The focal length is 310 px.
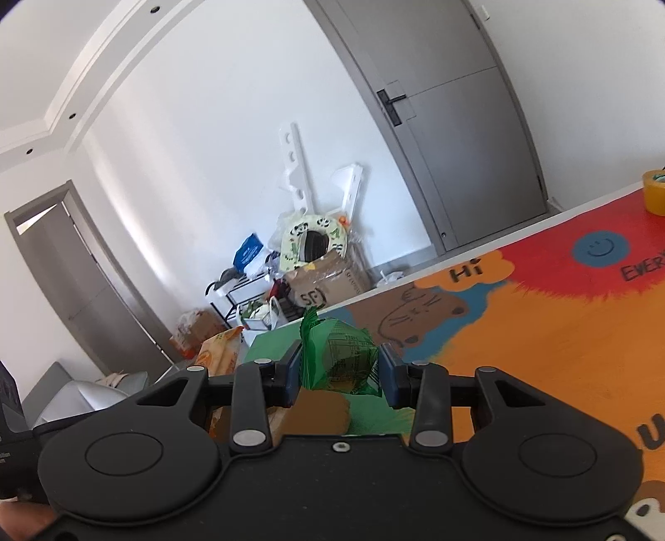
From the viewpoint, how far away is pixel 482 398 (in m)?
0.076

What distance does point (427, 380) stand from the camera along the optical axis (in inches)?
3.36

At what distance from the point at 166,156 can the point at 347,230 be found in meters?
1.433

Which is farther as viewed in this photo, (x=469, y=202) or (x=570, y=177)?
(x=469, y=202)

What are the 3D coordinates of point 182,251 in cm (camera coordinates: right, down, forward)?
(-126.1, -19.1, 223.3)

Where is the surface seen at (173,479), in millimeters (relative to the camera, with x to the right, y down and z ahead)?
(-29, 36, 40)

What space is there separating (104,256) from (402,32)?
108.28 inches

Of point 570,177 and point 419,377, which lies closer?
point 419,377

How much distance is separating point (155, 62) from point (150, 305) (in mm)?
2013

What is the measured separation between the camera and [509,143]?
153.4 centimetres

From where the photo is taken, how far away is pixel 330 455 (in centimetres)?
5.3

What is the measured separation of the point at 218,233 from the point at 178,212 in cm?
38.1

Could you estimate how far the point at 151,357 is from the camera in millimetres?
2371

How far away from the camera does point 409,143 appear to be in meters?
1.643

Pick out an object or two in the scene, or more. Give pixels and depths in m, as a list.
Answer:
- green snack packet (341,360): 0.129 m

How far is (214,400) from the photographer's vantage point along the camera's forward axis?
0.089 m

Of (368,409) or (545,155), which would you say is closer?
(368,409)

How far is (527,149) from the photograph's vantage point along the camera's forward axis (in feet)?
5.013
